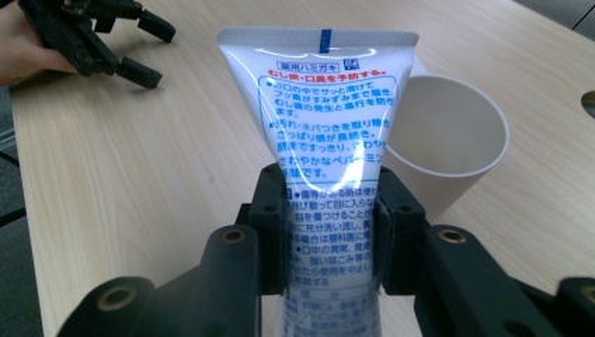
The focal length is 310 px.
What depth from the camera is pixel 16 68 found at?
12.27 inches

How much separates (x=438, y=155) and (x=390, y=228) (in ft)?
0.58

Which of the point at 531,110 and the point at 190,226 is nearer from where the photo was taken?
the point at 190,226

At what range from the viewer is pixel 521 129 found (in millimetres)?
289

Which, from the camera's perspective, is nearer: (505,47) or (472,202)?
(472,202)

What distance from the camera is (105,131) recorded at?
311mm

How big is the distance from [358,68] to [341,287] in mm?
62

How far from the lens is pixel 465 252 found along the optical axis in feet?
0.21

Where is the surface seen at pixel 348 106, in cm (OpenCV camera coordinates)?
(1.5, -1.8, 8.8)

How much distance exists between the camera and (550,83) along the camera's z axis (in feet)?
1.04

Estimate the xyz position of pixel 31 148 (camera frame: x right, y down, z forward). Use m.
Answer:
(-0.266, -0.020, 0.303)

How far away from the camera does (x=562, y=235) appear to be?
23.4 cm

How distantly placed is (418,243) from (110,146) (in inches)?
12.34

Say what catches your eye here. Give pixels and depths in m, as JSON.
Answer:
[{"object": "toothpaste tube", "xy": [330, 132], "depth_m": 0.087}]

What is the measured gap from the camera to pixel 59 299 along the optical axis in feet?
0.73

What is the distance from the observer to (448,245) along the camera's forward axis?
6.6 cm

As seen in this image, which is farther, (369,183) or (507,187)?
(507,187)

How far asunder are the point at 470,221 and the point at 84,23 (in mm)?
399
